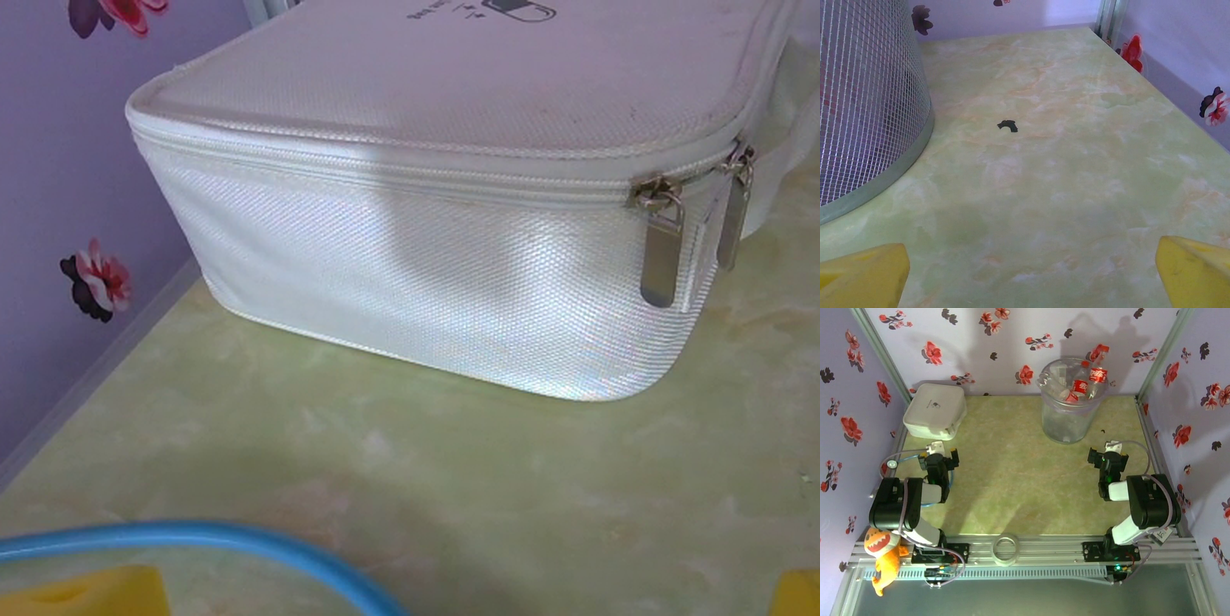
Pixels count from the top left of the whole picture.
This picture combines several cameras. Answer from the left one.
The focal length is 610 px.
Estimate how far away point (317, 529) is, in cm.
19.4
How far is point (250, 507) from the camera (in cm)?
20.3
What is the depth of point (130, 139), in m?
0.338
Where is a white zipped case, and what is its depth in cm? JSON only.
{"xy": [476, 232], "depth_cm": 17.5}
